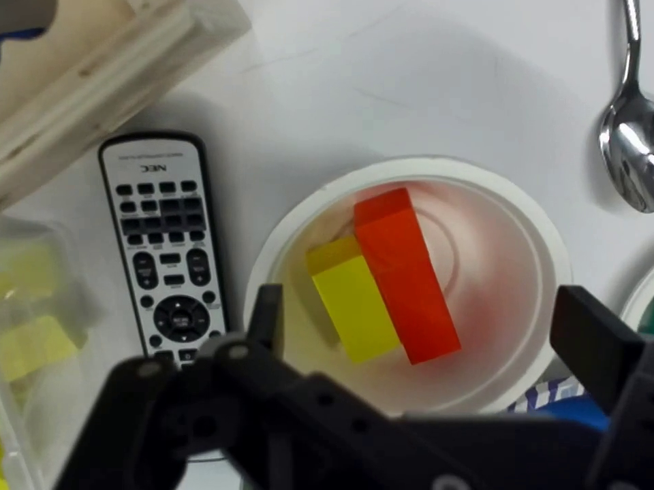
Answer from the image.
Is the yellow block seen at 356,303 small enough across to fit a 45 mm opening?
Yes
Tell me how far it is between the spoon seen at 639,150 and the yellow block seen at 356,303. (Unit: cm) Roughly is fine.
Roughly 16 cm.
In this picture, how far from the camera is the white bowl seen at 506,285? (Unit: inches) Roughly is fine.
10 in from the camera.
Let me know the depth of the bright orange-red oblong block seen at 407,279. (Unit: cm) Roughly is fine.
25 cm from the camera.
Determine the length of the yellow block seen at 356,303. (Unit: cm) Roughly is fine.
My estimate is 7 cm.
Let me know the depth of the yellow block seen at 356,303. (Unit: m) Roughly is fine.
It's 0.26 m away.
